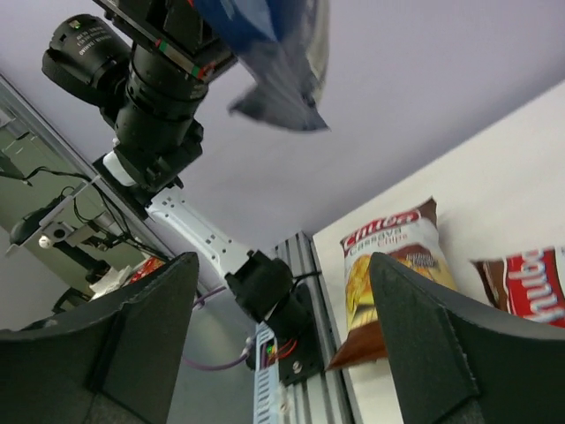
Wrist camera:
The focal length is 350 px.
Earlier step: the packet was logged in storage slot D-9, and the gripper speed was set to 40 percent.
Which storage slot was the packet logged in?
slot D-9
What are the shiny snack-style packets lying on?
a pale, flat surface
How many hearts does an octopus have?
An octopus has three hearts.
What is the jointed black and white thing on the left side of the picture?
a robot arm
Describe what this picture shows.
A tilted view from a gripper camera shows dark gripper fingers near colorful packets on a light surface, with a black and white robot arm and some cables in the background.
What depth does the camera see the point at x=410, y=237 at in millimeters? Roughly is fine. Answer in JSON.
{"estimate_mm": 463}
